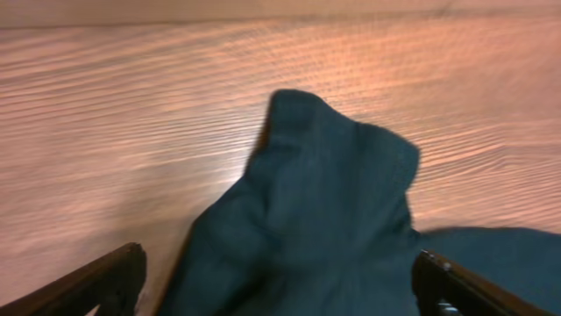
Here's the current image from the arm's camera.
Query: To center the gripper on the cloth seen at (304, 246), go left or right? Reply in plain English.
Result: In the photo, the cloth seen at (304, 246) is found to the right of the gripper.
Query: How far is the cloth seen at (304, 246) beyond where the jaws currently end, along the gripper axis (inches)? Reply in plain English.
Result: Depth-wise, along the approach, the cloth seen at (304, 246) lies in front of the fingers by 3.8 inches.
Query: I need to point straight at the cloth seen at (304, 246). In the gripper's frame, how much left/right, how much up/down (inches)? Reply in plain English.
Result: In the tool frame, pointing the fingers straight at the cloth seen at (304, 246) calls for a shift of 0.7 inches right and 3.3 inches down.
